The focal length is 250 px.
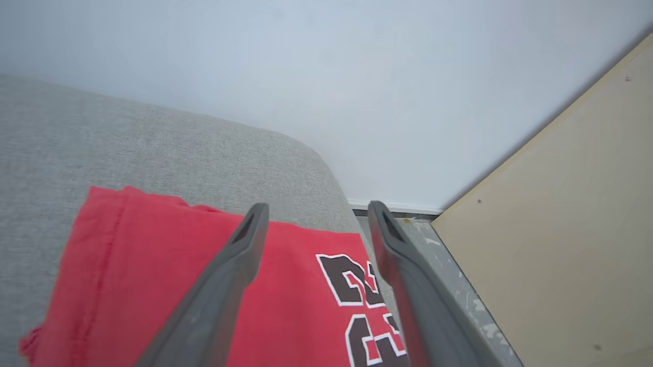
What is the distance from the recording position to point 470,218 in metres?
0.911

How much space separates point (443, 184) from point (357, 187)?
0.316 meters

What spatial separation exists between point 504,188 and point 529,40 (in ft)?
1.538

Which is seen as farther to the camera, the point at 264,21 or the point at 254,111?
the point at 254,111

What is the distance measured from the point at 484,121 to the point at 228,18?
0.618 m

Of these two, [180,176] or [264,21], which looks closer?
[180,176]

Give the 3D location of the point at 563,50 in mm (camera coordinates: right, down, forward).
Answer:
(530, -339, 530)

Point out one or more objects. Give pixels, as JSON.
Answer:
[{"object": "garment", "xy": [153, 285]}]

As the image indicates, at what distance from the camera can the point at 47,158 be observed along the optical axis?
0.159m

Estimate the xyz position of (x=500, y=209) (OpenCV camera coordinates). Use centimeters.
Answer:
(58.2, 2.3, 82.8)

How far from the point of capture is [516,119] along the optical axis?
66.4 cm

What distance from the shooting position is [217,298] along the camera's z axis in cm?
6.8

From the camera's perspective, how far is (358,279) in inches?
7.50

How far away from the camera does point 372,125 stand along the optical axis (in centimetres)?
54.1

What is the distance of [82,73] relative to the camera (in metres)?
0.318

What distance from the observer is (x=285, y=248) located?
6.71 inches

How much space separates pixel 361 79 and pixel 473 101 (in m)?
0.299

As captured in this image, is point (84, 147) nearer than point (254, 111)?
Yes
